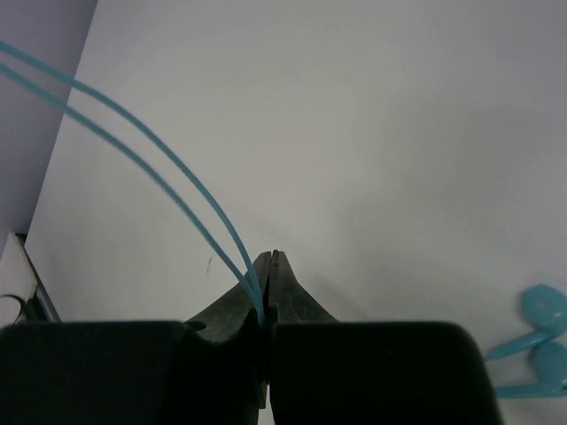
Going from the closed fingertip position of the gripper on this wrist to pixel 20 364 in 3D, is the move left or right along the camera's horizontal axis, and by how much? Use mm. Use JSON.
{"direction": "left", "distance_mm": 19}

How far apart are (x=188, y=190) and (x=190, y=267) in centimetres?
6.3

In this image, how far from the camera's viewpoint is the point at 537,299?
13.0 cm

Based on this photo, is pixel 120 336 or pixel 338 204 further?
pixel 338 204

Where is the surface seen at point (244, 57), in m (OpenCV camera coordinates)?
(-0.032, -0.120, 0.267)

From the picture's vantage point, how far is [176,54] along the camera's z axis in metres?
0.334

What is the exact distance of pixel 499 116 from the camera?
0.486 feet

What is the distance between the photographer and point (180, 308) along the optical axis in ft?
0.890

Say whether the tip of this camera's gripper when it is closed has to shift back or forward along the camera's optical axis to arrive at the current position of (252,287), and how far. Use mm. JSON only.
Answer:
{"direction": "back", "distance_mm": 47}

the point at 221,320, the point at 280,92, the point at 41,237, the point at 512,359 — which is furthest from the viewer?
the point at 41,237

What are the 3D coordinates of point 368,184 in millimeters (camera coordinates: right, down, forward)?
(44, -16, 183)

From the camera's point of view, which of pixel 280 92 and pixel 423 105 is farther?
pixel 280 92

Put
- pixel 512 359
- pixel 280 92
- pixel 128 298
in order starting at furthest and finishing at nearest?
pixel 128 298 → pixel 280 92 → pixel 512 359

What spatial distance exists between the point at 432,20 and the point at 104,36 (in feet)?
1.481

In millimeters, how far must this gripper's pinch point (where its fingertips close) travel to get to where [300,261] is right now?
57

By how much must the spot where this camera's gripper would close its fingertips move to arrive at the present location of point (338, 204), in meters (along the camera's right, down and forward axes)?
(0.035, -0.025, 0.044)

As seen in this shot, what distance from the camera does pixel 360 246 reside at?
0.595 feet

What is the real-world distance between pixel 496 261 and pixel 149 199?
283 mm

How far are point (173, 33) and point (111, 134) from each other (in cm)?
13.8

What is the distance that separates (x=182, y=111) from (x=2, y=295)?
1.644 feet

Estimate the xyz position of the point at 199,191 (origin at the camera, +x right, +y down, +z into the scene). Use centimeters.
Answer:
(-6.7, -1.8, 27.4)

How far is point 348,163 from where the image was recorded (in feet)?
0.634

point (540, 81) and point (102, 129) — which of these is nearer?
point (540, 81)

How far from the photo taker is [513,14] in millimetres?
151

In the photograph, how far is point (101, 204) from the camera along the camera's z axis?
1.281ft

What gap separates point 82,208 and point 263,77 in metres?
0.304

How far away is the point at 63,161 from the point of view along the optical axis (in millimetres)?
493
